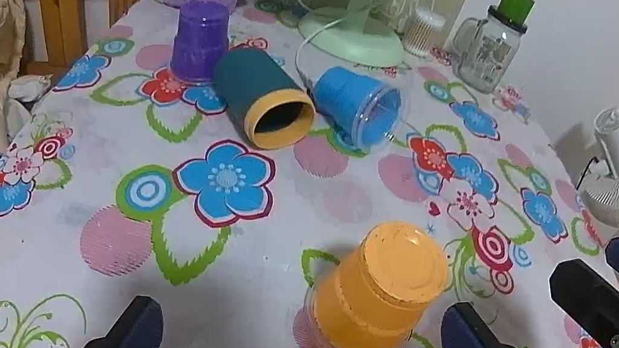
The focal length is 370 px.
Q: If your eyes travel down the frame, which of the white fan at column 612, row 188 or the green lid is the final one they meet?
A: the white fan
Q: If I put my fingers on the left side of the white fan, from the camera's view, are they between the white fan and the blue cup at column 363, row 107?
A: yes
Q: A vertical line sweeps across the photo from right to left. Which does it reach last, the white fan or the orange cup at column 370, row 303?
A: the orange cup
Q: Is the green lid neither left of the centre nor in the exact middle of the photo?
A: yes
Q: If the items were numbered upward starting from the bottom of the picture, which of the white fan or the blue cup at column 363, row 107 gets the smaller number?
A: the white fan
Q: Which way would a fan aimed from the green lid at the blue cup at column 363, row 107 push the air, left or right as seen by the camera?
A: left
